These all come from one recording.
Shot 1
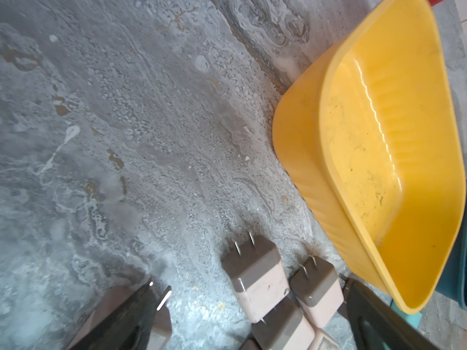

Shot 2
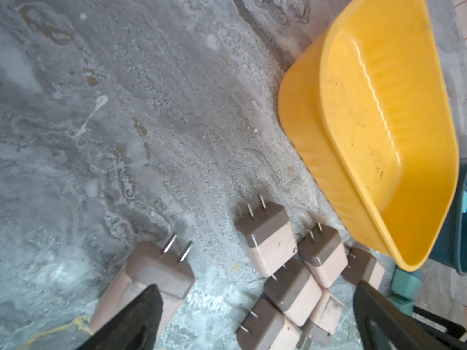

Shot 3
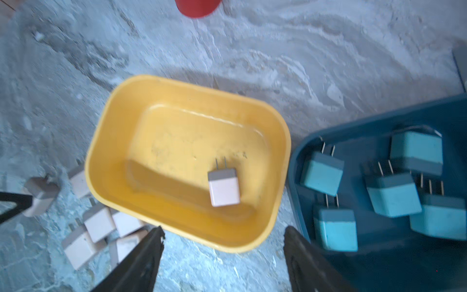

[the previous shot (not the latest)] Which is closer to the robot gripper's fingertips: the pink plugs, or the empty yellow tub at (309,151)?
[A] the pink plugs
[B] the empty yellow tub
A
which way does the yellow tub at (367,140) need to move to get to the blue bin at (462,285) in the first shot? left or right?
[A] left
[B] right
B
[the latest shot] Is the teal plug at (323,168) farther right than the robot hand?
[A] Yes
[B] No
A
